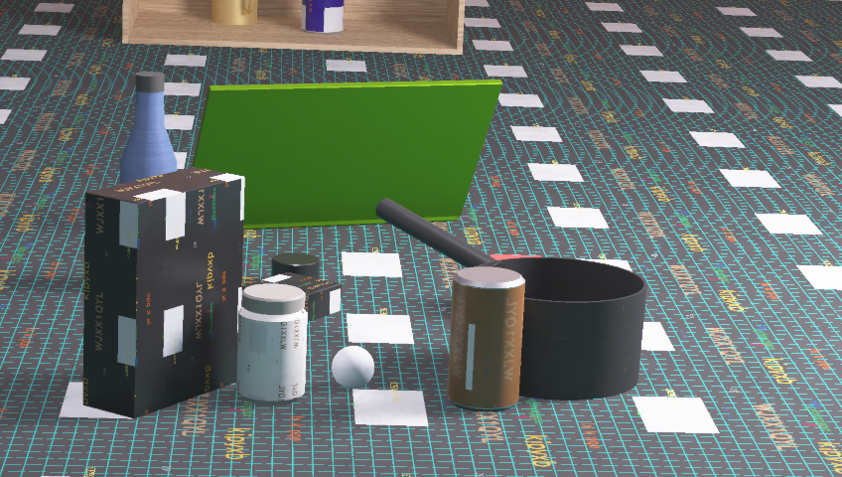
The actual distance between the can @ <486, 339> and point <102, 336> is close to 0.34 m.
Out of the box @ <162, 289> and point <255, 277>, closest to the camera is the box @ <162, 289>.
Between the pot @ <559, 331> and point <529, 3>, the greater distance from the camera belongs to point <529, 3>.
The estimated depth of the can @ <486, 339> from the camera is 2.21 m.
The jar @ <271, 344> is at a depth of 2.20 m.
